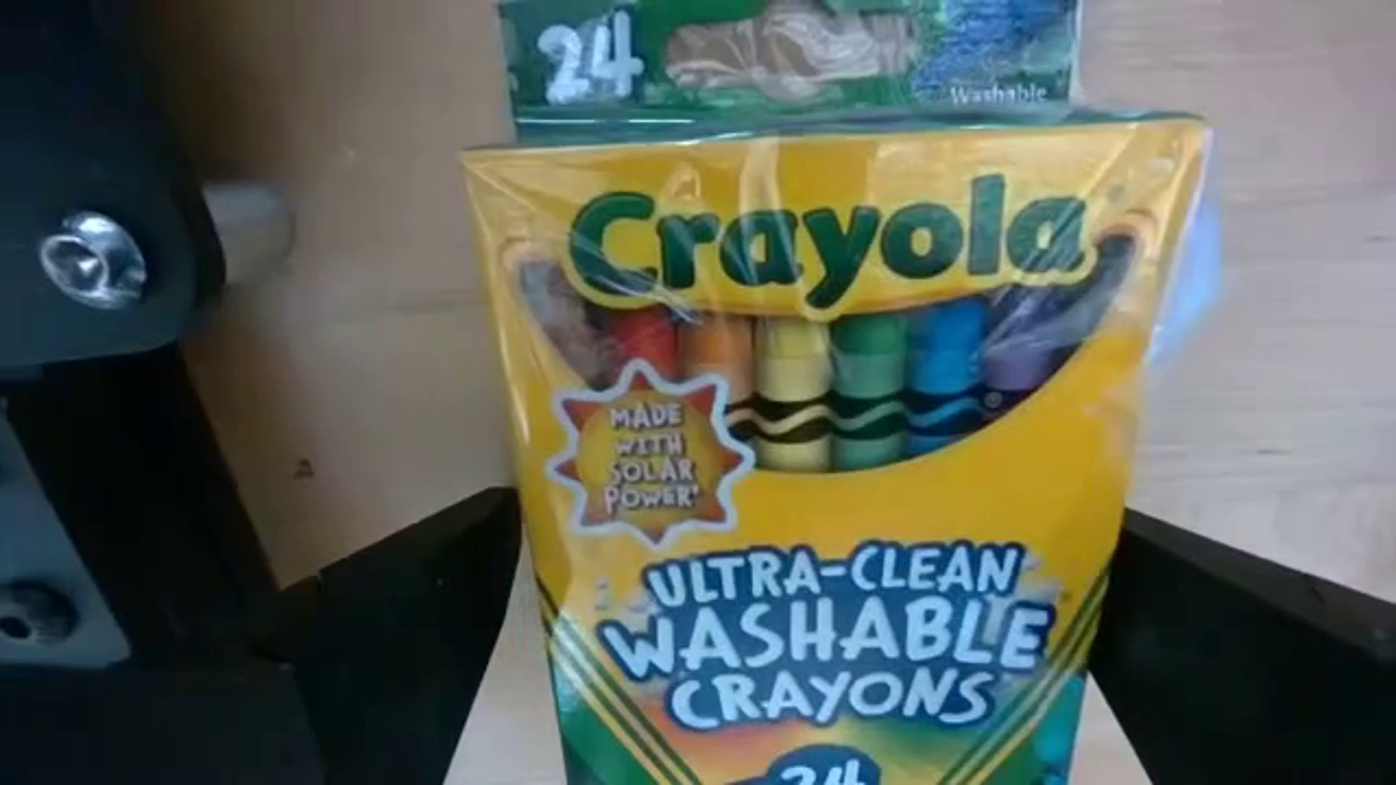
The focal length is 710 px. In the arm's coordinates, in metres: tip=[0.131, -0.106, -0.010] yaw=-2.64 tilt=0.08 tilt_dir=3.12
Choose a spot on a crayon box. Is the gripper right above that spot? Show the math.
Crayon box: pixel (808, 437)
Going straight down, the gripper lands at: (769, 523)
Offset right in the picture: about -0.001 m
Offset up in the picture: about 0.028 m
Picture right, in the arm's axes = (cos(yaw), sin(yaw)) = (cos(-2.64), sin(-2.64)) = (-0.877, -0.481)
Picture up, in the arm's axes = (-sin(yaw), cos(yaw)) = (0.481, -0.877)
Move = offset right * picture right + offset up * picture up = -0.001 * (-0.877, -0.481) + 0.028 * (0.481, -0.877) = (0.014, -0.024) m
Goal = tip + move = (0.131, -0.106) + (0.014, -0.024) = (0.145, -0.130) m
Distance to move = sqrt(0.014^2 + (-0.024)^2) = 0.028 m
Lined up (within 0.02 m)? 0.028 >= 0.02, so no
